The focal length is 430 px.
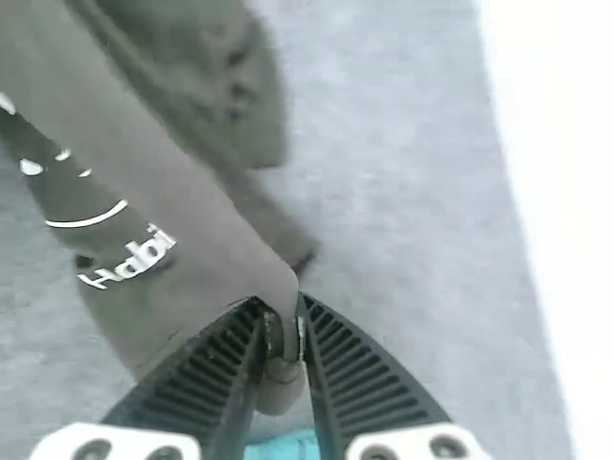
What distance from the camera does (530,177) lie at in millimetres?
407

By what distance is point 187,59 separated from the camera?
0.818ft

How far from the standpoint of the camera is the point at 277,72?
0.29 meters

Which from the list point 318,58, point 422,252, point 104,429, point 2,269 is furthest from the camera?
point 422,252

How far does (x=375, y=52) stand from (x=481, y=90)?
111mm

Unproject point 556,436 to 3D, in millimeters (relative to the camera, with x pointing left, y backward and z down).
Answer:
(-265, -477, 227)

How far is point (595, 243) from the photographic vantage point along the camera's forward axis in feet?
1.30

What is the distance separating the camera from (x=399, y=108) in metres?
0.34

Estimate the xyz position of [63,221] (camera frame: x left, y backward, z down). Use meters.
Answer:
(0.134, -0.231, -0.005)

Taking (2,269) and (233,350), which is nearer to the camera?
(233,350)

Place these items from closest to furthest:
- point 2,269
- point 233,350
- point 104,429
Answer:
point 104,429
point 233,350
point 2,269

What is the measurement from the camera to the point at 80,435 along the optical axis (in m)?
0.07

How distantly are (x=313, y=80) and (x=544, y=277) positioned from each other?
1.014 ft

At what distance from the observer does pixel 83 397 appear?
267 mm

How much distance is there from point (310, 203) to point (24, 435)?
0.23 m

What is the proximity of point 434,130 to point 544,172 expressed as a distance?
122 millimetres

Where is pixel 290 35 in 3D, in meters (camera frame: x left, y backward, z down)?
(0.017, -0.296, -0.133)

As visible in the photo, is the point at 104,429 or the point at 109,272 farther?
the point at 109,272

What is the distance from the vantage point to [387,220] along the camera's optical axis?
0.35 meters

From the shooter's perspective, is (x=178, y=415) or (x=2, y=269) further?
(x=2, y=269)

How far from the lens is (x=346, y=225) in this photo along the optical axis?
334 millimetres

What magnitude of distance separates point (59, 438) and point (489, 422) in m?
0.44

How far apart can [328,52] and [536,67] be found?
188mm
